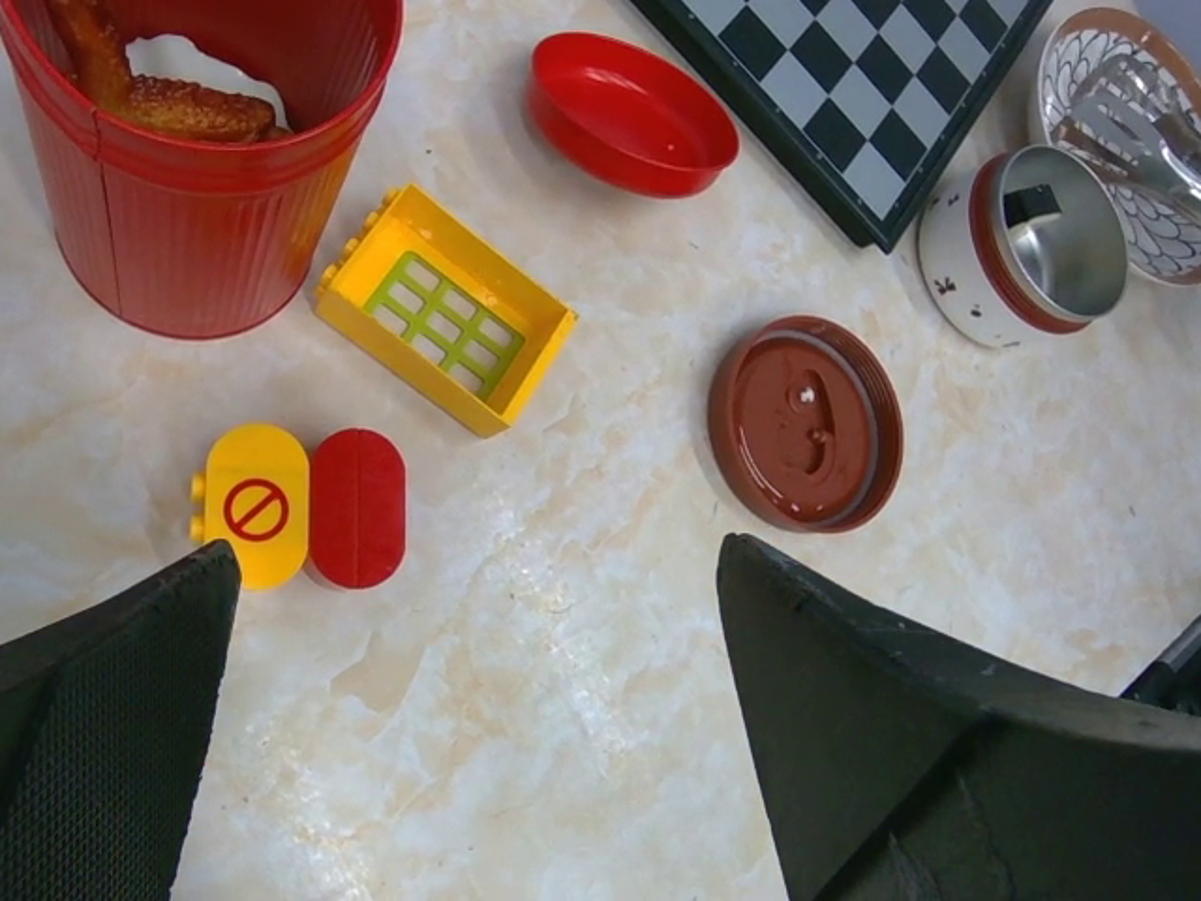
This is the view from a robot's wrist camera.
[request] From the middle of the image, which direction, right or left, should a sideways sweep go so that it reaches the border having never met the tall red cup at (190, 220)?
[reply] right
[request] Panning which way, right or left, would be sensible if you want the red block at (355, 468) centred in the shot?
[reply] left
